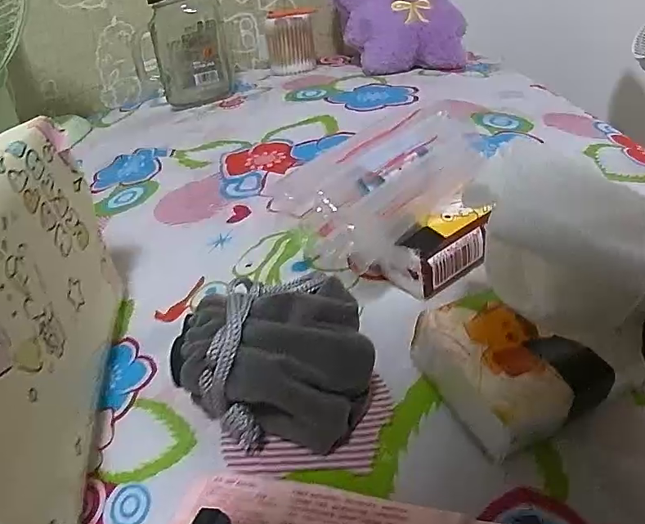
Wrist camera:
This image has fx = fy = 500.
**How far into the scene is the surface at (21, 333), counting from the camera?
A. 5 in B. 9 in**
A

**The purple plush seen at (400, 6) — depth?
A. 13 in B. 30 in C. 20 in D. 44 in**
C

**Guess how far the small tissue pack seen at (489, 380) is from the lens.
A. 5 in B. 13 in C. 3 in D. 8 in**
A

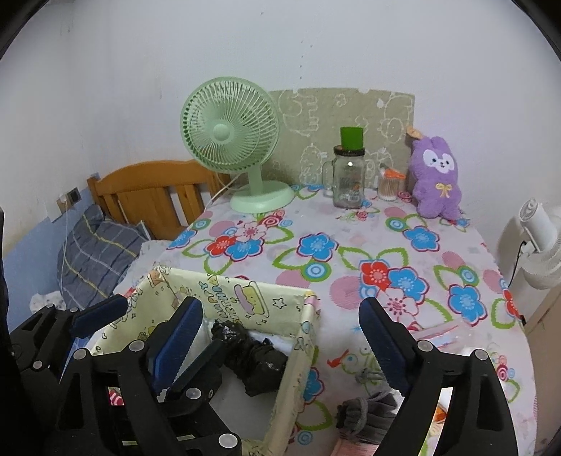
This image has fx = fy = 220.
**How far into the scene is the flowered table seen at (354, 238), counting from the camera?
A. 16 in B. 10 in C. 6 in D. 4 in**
A

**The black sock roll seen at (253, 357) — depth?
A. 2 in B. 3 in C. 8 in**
C

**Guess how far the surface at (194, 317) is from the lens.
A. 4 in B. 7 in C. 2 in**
A

